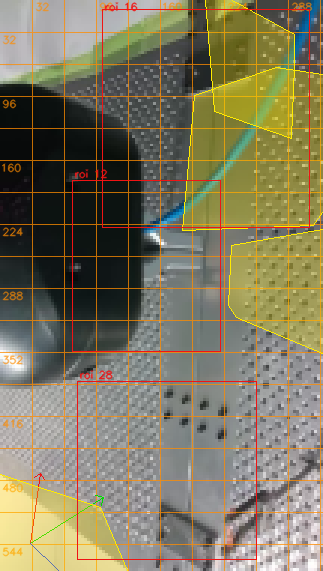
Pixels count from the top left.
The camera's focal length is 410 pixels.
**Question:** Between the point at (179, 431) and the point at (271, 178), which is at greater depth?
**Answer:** point at (179, 431)

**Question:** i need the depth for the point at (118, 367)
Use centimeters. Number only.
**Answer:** 64.7

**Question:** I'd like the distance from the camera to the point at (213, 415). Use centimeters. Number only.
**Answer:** 52.8

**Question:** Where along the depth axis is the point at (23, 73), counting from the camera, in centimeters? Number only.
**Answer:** 84.9

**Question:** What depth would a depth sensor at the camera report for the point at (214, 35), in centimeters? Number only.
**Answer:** 53.8

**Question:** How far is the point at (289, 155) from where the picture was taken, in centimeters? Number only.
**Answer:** 46.6

